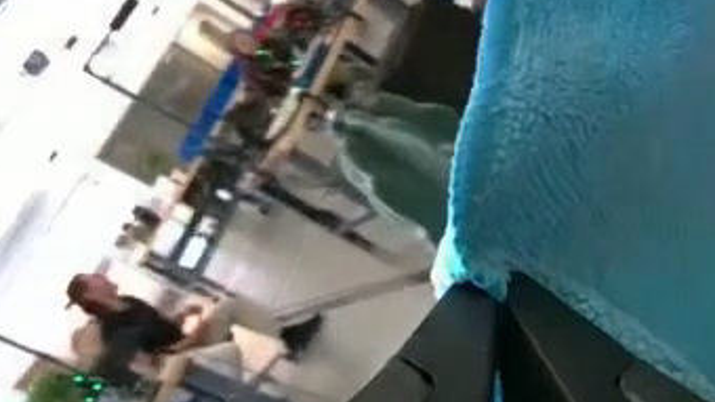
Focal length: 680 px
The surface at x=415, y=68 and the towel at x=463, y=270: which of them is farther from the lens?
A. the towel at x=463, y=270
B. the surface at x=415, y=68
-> B. the surface at x=415, y=68
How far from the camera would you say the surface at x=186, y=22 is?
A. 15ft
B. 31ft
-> A. 15ft
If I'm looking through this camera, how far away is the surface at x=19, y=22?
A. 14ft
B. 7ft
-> A. 14ft
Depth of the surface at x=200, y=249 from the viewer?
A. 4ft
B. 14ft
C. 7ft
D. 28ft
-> B. 14ft
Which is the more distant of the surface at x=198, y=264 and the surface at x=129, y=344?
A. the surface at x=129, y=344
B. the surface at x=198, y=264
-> B. the surface at x=198, y=264
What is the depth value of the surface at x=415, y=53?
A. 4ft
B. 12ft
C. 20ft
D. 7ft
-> B. 12ft
